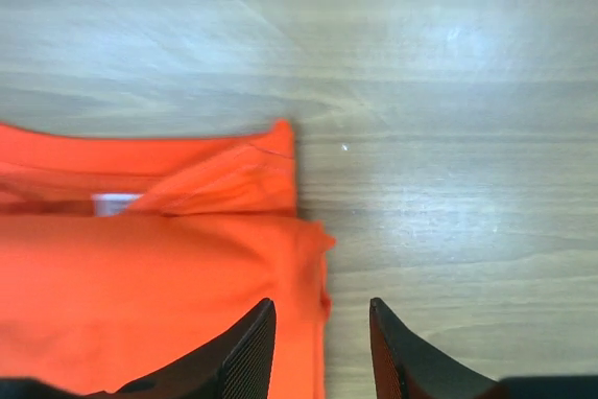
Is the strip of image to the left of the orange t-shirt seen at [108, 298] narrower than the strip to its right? yes
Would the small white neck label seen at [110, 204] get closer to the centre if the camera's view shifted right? no
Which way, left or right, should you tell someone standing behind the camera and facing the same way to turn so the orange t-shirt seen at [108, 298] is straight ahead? left
